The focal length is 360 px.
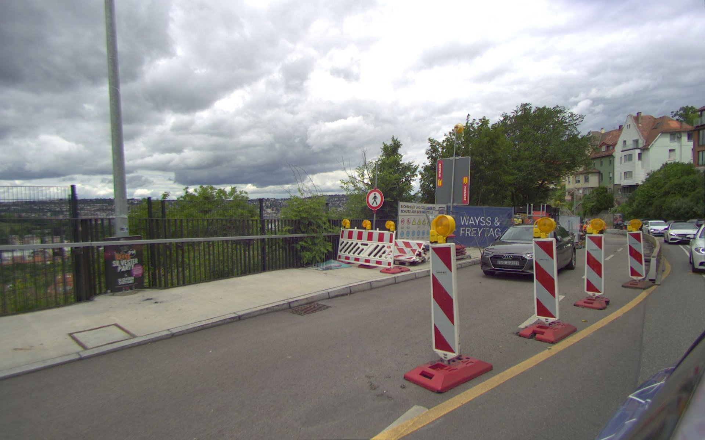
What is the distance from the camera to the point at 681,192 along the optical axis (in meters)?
53.8

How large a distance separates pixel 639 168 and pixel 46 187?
9378 centimetres

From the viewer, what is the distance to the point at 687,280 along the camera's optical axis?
8.94 m

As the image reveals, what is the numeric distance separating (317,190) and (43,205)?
643 centimetres

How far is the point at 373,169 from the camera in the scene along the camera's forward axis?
16984mm

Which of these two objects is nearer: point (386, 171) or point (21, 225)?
point (21, 225)

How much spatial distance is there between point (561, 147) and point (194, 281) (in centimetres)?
3576

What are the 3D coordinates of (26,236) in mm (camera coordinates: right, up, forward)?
(-5232, -328, 5941)

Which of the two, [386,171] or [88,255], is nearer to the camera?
[88,255]

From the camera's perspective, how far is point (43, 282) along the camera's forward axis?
24.0 feet

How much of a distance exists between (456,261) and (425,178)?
12913 mm

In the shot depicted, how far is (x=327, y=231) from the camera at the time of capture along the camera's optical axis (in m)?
11.1

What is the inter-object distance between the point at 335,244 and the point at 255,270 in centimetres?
287

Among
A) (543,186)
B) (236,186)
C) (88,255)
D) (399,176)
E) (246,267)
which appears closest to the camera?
(88,255)

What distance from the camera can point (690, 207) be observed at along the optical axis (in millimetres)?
49253

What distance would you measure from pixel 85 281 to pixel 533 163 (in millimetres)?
34039

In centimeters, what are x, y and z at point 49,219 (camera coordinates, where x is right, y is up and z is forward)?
(-487, -5, 594)

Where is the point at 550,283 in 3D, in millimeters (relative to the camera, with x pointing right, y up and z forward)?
(4829, -1546, 8689)

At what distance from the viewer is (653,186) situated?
58757mm

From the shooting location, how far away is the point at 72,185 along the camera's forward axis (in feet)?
20.8

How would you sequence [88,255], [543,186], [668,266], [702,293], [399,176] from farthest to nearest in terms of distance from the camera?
[543,186]
[399,176]
[668,266]
[702,293]
[88,255]

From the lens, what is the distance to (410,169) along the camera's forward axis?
55.9ft

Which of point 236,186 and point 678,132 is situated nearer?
point 236,186
